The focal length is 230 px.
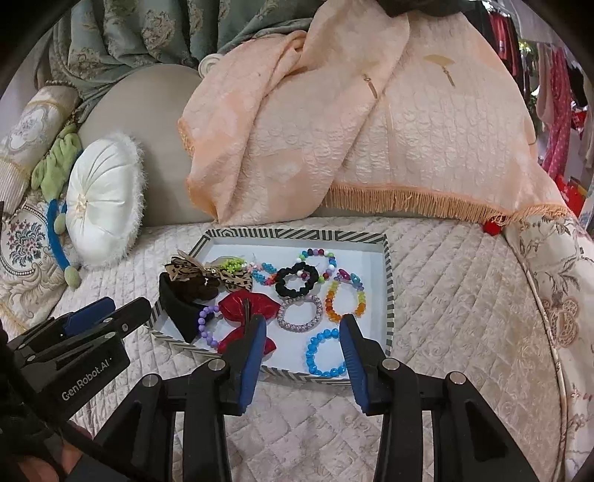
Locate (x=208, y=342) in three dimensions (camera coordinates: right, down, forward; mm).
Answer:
(-118, 104, 272)

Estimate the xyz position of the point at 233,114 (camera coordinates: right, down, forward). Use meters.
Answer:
(-0.124, -0.283, 0.356)

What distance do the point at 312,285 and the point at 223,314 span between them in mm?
127

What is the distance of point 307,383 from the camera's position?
23.0 centimetres

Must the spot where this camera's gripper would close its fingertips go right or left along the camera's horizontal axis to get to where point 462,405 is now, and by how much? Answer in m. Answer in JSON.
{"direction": "right", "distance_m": 0.053}

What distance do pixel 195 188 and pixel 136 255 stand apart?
24.3cm

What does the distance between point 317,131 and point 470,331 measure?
38.8 cm

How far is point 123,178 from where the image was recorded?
15.94 inches

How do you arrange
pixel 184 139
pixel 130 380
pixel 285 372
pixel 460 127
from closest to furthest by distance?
pixel 285 372
pixel 130 380
pixel 460 127
pixel 184 139

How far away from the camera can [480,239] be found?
1.175 ft

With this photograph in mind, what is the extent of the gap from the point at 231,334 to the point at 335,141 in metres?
0.332

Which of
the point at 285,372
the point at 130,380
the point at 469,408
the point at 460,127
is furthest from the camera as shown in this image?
the point at 460,127

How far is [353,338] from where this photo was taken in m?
0.096

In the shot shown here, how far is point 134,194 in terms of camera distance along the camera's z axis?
1.412 ft

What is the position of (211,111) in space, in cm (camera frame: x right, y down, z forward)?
(-17.9, -31.3, 37.0)

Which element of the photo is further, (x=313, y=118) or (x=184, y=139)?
(x=184, y=139)

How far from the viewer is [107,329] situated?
94mm

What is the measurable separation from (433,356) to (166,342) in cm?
36.6

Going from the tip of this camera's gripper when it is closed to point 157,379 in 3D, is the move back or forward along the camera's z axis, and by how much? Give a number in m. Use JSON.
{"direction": "back", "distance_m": 0.064}

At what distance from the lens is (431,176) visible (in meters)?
0.347

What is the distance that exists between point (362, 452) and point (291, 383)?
113 mm

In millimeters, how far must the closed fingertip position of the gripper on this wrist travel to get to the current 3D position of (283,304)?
179

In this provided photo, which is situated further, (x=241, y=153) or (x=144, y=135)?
(x=144, y=135)

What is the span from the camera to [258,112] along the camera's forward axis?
37.1 centimetres

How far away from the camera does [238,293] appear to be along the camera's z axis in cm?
31.0

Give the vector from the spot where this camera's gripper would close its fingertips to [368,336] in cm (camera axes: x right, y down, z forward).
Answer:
(8.3, 5.2, 12.8)

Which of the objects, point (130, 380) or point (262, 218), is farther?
point (262, 218)
